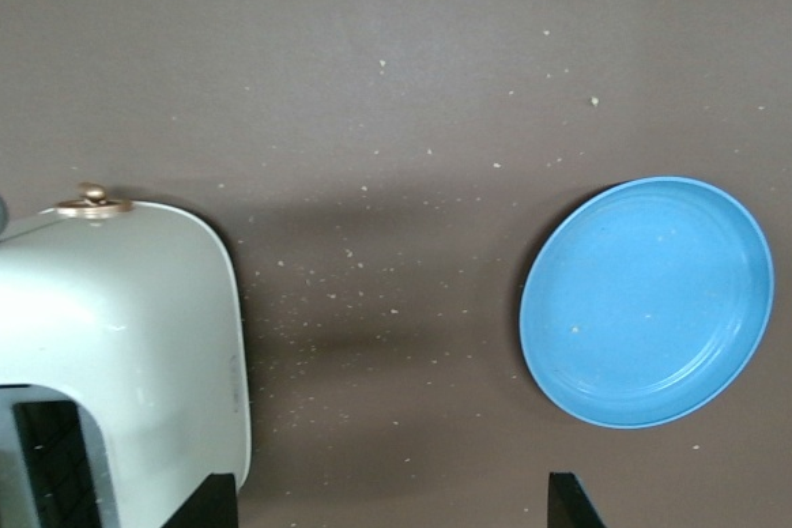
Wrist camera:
Would the horizontal pixel coordinate of the centre be larger than that of the blue plate @ (648, 293)? No.
Which way, right or left, should you tell someone standing in front of the camera and facing it to turn so the toaster is straight ahead? Right.
If I slice the image with a vertical cut through the gripper, which piece, right or left, would not contain the toaster? Right.
